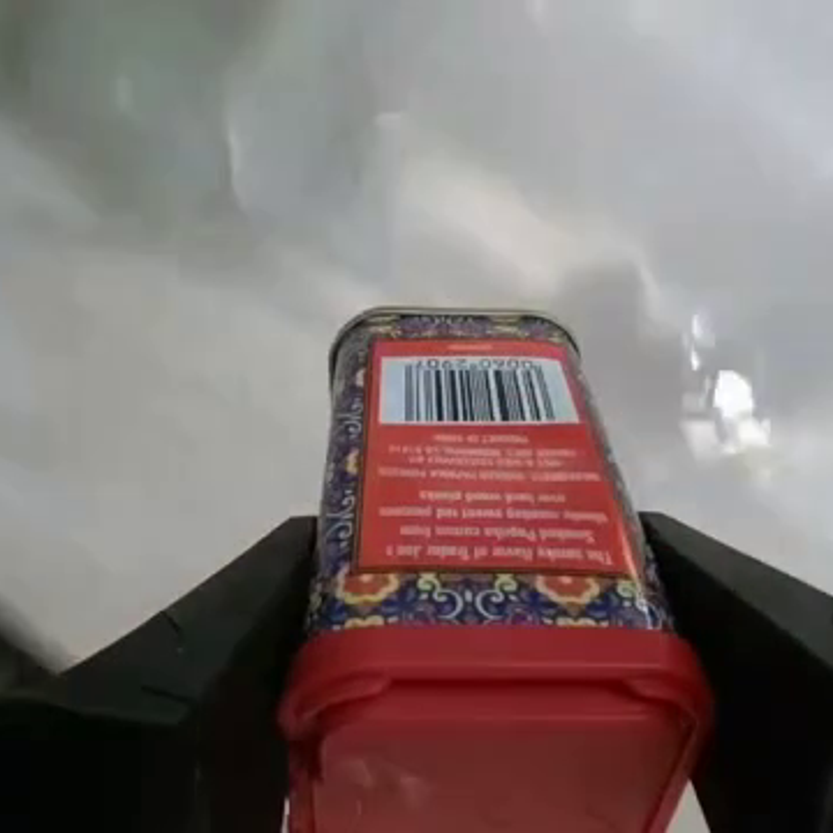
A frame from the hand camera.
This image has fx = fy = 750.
From the fingertips, the distance to the red jar seen at <487, 500> comes to 23 mm.
